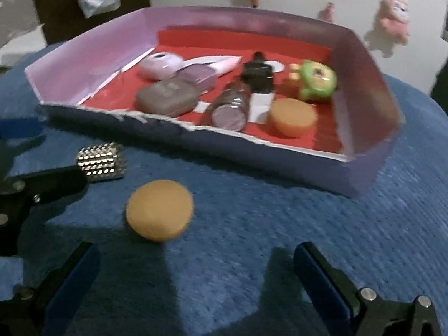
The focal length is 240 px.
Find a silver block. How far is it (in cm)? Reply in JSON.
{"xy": [100, 161], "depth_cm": 14.8}
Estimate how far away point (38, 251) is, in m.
0.127
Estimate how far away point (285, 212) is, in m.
0.136
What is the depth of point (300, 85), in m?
0.197
